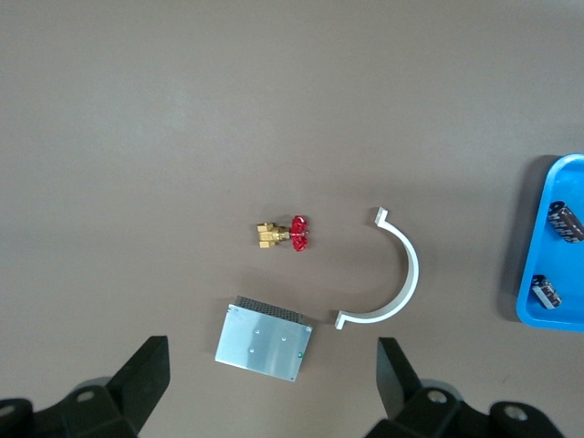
Input: What planar nudge makes the fingers point straight at the red valve seen at x=298, y=230, in centimetres?
Output: Right 1.5 cm, then up 2.2 cm
Input: Measure how far the silver metal box seen at x=265, y=337 is from the gripper's fingertips. (in centimetres)
Output: 39.0 cm
Input: Along the gripper's pointing direction, how far is the fingertip plane from the red valve seen at x=298, y=230, in centimetres?
Output: 34.3 cm
